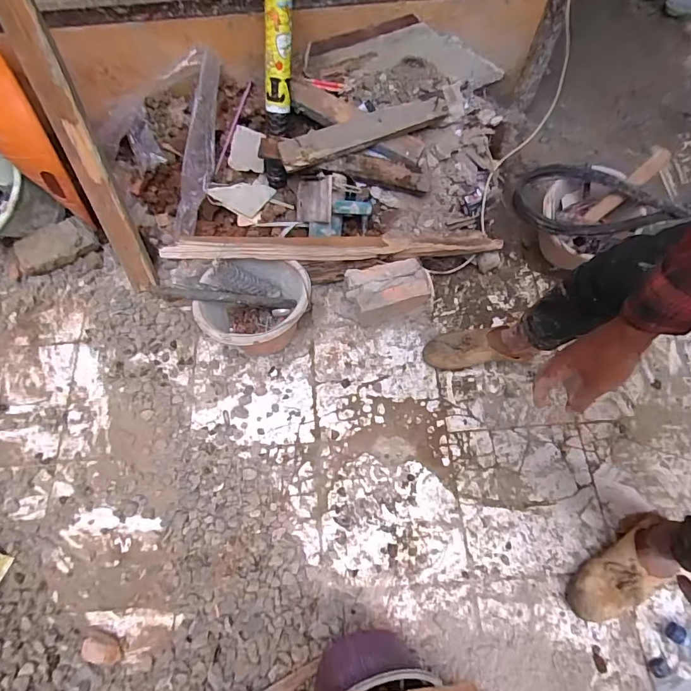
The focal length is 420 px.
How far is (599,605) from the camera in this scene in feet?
2.647

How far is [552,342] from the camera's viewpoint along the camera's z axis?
84.9 cm

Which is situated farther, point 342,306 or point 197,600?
point 342,306

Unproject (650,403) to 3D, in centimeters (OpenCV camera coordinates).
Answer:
(73.8, 14.0, 101.9)

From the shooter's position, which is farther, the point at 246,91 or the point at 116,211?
the point at 246,91

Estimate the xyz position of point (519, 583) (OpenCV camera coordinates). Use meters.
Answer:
(0.361, 0.493, 0.873)

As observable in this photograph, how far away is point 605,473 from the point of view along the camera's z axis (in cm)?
95.8

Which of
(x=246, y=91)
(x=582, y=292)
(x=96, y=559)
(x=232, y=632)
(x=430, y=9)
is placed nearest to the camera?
(x=582, y=292)

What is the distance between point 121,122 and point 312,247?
667 mm

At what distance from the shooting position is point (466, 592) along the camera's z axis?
0.864 m

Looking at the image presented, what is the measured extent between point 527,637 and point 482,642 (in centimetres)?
9.0

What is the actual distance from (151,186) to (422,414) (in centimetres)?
99.5

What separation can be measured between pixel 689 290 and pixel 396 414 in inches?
27.42

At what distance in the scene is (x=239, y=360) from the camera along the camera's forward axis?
108.8cm

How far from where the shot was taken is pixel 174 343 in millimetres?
1112

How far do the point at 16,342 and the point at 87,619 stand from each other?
738mm

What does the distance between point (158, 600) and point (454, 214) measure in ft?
3.899

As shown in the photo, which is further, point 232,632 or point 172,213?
point 172,213

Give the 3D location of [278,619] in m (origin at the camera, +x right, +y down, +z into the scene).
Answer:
(-0.132, 0.537, 0.825)

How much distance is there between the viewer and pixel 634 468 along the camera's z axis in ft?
3.146

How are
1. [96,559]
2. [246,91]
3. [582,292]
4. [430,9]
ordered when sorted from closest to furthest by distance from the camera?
1. [582,292]
2. [96,559]
3. [430,9]
4. [246,91]

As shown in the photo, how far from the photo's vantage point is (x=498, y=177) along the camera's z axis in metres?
1.205

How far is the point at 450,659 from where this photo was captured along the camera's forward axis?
0.823 metres
